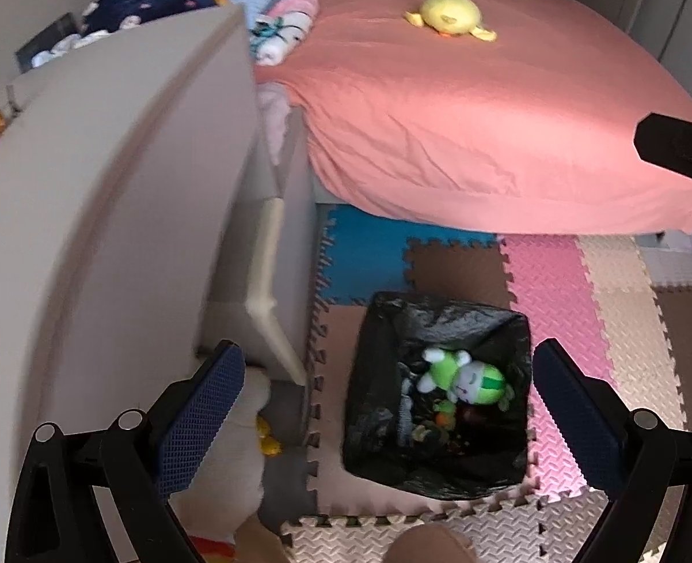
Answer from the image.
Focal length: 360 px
[request] Say which is nearer to the lens: the beige cabinet at <101, 186> or the black-lined trash bin at <376, 439>. Use a full sentence.
[reply] Of the beige cabinet at <101, 186> and the black-lined trash bin at <376, 439>, the lower depth value goes to the beige cabinet.
[request] Say how far the spot at <565, 82> is from the yellow plush duck at <449, 15>. Use a full sentence.
[reply] Going straight from the spot at <565, 82> to the yellow plush duck at <449, 15> covers 38.2cm.
[request] The foam puzzle mat at <617, 299> and the salmon sheet at <475, 117>: which is further from the camera? Use a full sentence.
[reply] Comparing how far the foam puzzle mat at <617, 299> and the salmon sheet at <475, 117> are from the camera, the farther is the foam puzzle mat.
